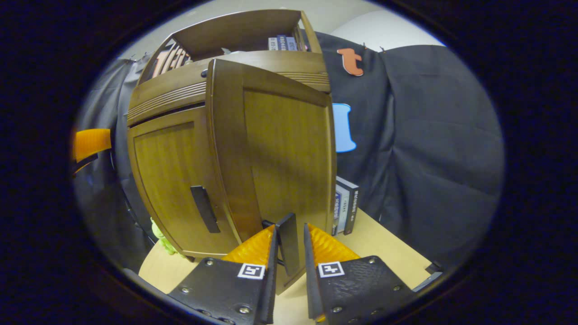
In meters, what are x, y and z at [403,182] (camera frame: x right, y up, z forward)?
(0.791, -0.129, 0.769)

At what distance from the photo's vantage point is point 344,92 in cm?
69.8

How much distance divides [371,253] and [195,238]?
0.63 metres

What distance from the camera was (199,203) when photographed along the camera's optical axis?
0.832 ft

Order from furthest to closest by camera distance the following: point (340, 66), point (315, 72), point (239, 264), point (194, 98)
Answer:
point (340, 66) → point (315, 72) → point (194, 98) → point (239, 264)

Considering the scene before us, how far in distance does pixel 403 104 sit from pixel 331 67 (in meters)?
0.54

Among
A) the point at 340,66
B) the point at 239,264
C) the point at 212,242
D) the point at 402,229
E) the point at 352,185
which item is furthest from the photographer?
the point at 402,229

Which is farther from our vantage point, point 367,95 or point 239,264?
point 367,95

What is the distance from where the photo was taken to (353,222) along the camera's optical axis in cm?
56.0

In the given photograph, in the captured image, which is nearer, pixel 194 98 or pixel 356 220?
pixel 194 98

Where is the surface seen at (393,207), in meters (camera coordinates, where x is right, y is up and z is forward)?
(0.832, -0.380, 0.885)

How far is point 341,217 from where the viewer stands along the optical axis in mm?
557

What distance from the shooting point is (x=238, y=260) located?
0.253 feet

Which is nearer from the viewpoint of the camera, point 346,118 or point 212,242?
point 212,242

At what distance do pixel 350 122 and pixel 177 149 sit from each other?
0.81 meters

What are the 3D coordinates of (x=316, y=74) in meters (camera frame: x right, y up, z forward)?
(0.061, 0.231, 0.258)

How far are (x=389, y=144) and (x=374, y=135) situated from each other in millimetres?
159

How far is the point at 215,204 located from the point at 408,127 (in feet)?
3.48

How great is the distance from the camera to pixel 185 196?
10.15 inches

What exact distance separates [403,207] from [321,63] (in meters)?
1.13

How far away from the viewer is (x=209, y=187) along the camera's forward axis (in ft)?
0.87

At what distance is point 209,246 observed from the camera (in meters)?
0.31

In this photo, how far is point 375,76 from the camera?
26.72 inches
